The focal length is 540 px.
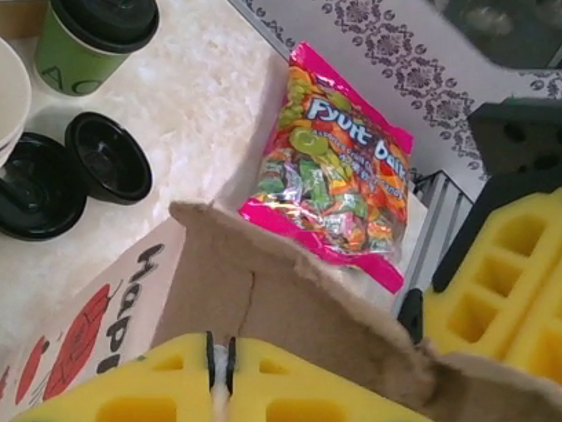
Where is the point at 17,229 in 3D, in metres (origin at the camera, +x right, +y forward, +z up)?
(-0.195, 0.384, -0.014)

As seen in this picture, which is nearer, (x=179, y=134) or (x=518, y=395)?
(x=518, y=395)

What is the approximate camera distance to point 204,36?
24.16 inches

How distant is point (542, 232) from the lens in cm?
13.6

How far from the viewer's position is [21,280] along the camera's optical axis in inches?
15.63

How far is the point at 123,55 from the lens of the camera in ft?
1.35

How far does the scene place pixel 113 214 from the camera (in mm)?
464

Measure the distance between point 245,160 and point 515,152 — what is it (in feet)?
1.43

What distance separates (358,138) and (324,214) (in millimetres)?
109

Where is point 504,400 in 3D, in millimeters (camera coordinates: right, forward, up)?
(43, 114, -37)

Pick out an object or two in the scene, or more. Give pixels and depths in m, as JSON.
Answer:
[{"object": "candy packet", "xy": [338, 173], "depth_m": 0.581}, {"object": "takeout coffee", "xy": [98, 21], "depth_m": 0.377}]

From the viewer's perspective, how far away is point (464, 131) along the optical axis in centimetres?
75.1

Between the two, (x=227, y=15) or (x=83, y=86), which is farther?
(x=227, y=15)

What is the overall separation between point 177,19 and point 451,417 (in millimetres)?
565

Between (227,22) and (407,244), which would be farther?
(407,244)

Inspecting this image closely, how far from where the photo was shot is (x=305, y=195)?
55.3 centimetres

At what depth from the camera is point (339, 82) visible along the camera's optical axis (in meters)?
0.67

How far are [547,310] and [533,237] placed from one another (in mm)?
23
